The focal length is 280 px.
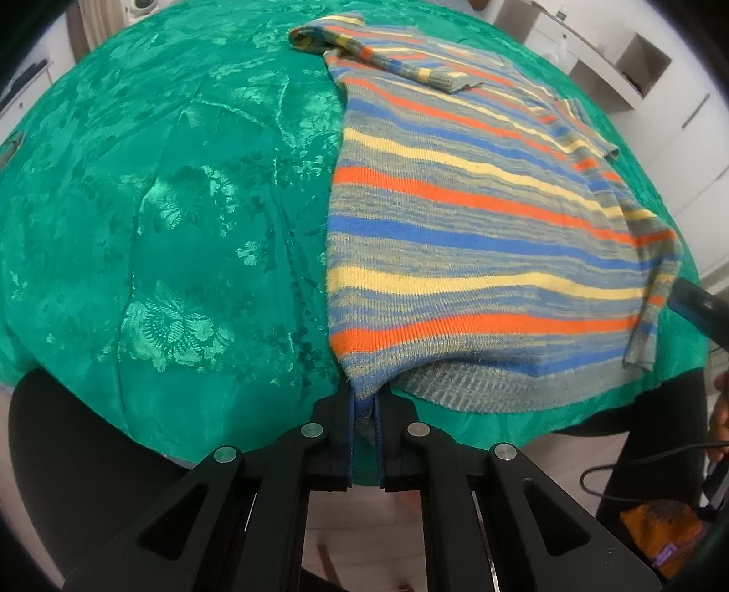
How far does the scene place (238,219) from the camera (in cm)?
11.8

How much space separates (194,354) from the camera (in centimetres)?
10.3

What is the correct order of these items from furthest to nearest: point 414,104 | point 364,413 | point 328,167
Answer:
point 414,104 > point 328,167 > point 364,413

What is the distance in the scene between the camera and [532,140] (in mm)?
179

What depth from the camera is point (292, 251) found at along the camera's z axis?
0.118 metres

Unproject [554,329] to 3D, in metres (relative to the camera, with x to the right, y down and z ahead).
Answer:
(0.098, 0.014, 0.116)

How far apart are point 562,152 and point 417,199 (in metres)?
0.205

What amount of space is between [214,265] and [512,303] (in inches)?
5.31

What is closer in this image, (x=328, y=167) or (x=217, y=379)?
(x=217, y=379)

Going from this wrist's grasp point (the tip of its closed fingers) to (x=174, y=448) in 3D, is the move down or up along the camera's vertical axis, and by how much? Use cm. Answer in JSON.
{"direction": "down", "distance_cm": 3.3}

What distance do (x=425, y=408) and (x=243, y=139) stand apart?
0.542 ft

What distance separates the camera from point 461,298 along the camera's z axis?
0.112 m

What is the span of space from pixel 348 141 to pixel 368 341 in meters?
0.099

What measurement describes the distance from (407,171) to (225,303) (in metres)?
0.105

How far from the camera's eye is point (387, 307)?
10.6cm

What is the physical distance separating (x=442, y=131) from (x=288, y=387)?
168mm

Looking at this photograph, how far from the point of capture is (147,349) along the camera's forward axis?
0.321 feet

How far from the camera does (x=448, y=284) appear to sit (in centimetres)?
11.4

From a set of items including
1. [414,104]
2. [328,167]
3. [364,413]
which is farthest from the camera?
[414,104]

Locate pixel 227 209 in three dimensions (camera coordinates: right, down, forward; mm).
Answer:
(-63, -44, 118)

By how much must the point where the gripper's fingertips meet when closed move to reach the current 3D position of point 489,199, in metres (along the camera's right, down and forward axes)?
(0.071, -0.091, 0.005)

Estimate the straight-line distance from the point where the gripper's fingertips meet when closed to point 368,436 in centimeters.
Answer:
3.6

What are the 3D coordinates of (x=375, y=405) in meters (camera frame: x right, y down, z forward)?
(0.005, 0.034, 0.087)

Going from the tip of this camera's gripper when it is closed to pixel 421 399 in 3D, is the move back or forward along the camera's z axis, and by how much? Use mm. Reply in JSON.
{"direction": "back", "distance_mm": 27}

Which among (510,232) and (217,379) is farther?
(510,232)

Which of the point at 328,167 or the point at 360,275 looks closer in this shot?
the point at 360,275

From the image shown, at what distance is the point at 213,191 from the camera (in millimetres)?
118
